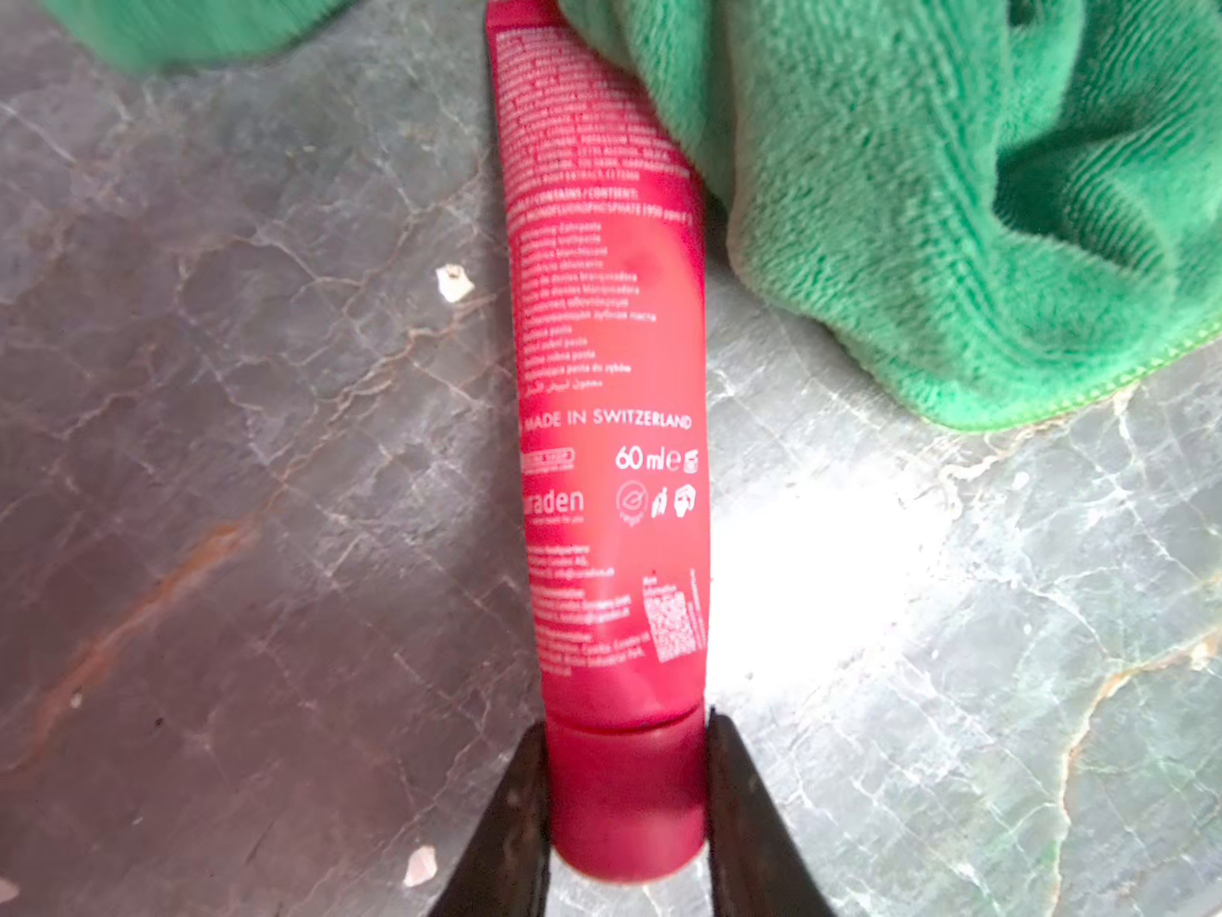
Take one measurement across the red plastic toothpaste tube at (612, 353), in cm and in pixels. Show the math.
Real size ≈ 12.5 cm
Opposite edges: (589, 50), (652, 878)
Apparent size = √((652 - 589)² + (878 - 50)²) = 830 px
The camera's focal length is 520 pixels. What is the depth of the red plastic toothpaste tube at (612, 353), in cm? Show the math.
Depth = focal length × real size / apparent size = 520 × 12.5 / 830 = 7.8 cm
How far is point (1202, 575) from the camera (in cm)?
13.1
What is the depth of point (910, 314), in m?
0.084
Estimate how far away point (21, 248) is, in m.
0.097
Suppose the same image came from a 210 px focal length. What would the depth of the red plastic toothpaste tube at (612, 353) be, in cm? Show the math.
Depth = focal length × real size / apparent size = 210 × 12.5 / 830 = 3.2 cm
